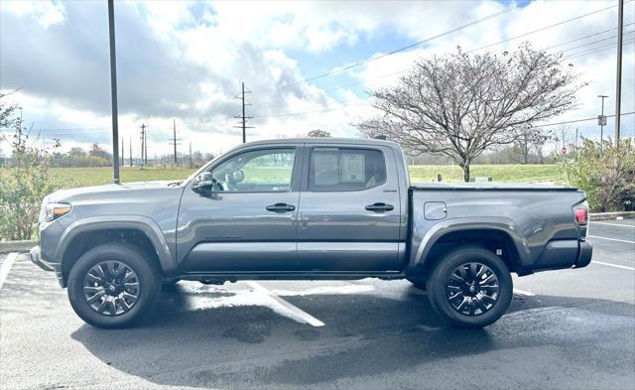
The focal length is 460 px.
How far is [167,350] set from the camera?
408 centimetres

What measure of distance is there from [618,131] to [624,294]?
12.8 meters

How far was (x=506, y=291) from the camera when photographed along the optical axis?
465cm

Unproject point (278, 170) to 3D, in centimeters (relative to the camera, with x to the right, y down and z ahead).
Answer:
(-41, -26, 479)

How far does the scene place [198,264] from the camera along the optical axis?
15.0 ft

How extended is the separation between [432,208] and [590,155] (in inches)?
523

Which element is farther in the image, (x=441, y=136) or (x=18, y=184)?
(x=441, y=136)

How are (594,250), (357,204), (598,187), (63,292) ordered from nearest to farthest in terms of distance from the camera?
(357,204)
(63,292)
(594,250)
(598,187)

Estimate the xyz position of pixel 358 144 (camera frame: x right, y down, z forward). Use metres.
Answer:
(0.44, -0.54, 4.84)

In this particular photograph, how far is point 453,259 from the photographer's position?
4672 millimetres

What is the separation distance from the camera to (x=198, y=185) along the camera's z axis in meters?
4.50

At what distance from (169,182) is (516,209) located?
12.4 ft

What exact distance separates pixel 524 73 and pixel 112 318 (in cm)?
1654

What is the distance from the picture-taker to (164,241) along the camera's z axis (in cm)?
451

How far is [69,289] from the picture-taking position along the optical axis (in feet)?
14.8

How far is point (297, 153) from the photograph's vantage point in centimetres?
475

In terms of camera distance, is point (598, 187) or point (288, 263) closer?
point (288, 263)

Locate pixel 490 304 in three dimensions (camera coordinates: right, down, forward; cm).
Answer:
(178, 112, 469)

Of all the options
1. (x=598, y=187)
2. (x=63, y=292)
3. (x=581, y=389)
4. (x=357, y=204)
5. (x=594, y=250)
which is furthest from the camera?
(x=598, y=187)

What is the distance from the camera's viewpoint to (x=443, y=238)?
185 inches

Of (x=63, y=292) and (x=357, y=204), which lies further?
(x=63, y=292)

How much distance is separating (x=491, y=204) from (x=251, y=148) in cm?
254

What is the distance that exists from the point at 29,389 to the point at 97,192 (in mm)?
1942
